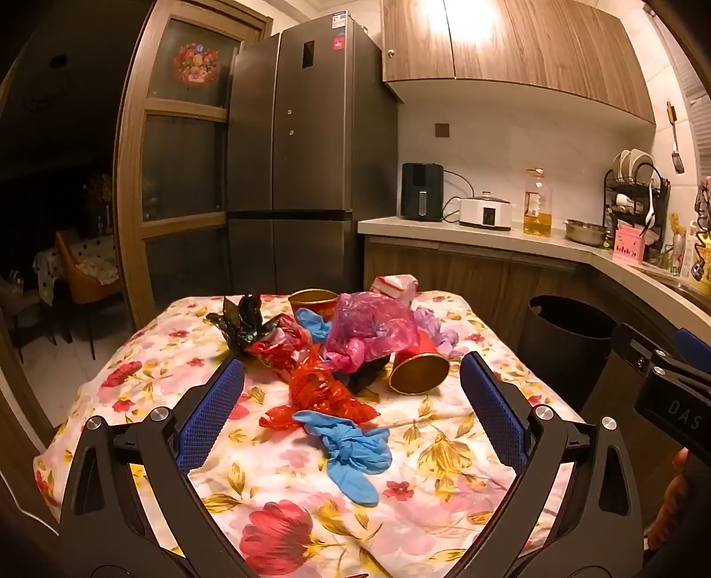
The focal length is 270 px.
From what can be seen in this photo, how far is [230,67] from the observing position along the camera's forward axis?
3.489ft

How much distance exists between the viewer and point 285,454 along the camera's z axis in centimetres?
23.3

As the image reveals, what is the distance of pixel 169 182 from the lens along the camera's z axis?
1.018m

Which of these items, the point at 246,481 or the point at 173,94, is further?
the point at 173,94

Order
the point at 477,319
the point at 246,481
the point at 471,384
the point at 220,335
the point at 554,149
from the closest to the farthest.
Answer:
the point at 471,384 < the point at 246,481 < the point at 220,335 < the point at 477,319 < the point at 554,149

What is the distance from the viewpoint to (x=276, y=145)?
1046mm

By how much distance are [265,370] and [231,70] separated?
159.4 cm

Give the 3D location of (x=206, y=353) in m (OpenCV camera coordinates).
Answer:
(-0.240, 0.116, 0.391)

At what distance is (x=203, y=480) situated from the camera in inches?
6.92

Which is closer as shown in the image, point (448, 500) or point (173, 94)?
point (448, 500)

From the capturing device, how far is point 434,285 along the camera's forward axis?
1059 mm

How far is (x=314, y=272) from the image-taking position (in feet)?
3.718

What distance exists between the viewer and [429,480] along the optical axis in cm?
21.7

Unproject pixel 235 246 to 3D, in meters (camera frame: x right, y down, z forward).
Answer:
(-0.613, -0.190, 1.326)

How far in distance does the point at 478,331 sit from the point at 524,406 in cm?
50.3

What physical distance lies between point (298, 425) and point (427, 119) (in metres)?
1.642

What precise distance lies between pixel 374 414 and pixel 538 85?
1419 mm
